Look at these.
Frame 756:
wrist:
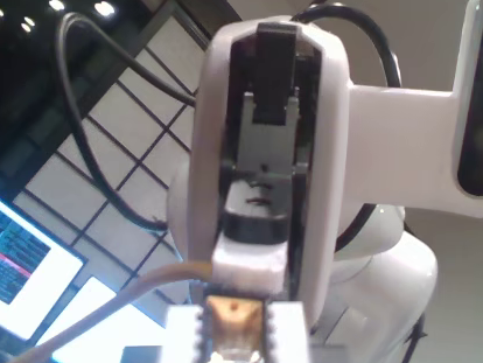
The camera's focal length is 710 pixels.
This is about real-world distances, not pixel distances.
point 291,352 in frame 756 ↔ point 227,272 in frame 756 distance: 0.03 meters.
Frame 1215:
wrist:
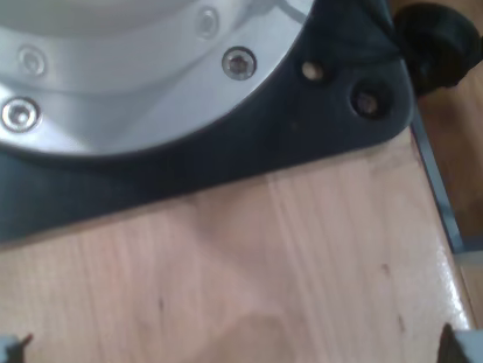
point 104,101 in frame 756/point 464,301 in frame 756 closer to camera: Point 104,101 in frame 756.
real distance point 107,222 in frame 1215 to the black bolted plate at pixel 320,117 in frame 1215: 0.06 meters.
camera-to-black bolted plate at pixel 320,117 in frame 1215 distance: 0.19 meters.
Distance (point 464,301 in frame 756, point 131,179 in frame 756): 1.70 meters.
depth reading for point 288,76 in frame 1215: 0.18 meters.
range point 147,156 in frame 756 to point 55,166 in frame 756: 0.41 meters.
